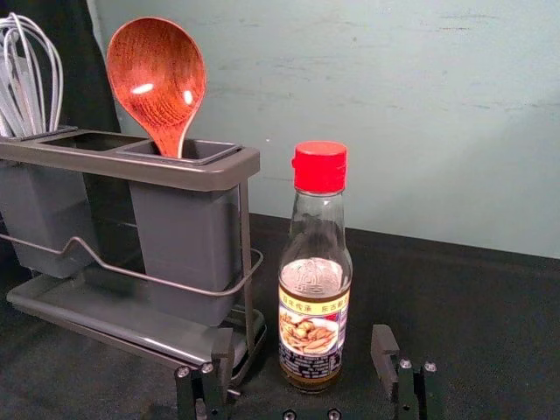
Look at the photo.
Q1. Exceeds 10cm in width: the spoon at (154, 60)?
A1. no

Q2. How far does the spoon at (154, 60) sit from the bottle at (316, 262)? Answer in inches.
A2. The bottle at (316, 262) and the spoon at (154, 60) sit about 6.5in from each other.

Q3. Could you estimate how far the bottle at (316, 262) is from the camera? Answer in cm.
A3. Seen from the camera, the bottle at (316, 262) lies at a depth of 19.7cm.

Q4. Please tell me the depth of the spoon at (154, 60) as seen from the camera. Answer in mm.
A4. The depth of the spoon at (154, 60) is 224mm.

